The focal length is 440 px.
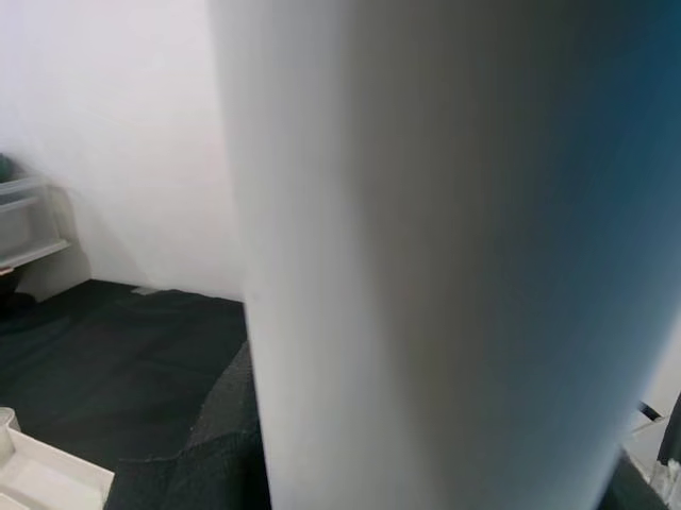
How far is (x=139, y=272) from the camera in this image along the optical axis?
0.864 metres

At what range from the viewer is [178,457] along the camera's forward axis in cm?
6.5

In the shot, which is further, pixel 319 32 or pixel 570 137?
pixel 319 32

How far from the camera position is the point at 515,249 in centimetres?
8.3

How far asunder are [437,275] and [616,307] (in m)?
0.103

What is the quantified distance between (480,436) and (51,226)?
1.032 m

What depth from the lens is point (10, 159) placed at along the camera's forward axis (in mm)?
861

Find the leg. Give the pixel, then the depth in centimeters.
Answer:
[446, 256], 8.1 centimeters

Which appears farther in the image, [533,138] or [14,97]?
[14,97]

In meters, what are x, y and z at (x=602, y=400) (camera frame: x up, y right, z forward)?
(-0.031, 0.055, 0.092)

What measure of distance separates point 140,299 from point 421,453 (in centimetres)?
93.1

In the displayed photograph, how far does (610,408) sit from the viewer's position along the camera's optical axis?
0.307 ft

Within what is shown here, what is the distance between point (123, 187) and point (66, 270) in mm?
264

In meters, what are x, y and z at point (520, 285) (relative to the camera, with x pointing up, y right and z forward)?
(-0.006, 0.033, 0.082)

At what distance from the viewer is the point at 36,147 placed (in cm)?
83.0

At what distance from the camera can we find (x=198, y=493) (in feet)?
0.198

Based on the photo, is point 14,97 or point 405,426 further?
point 14,97

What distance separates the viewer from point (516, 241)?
83mm
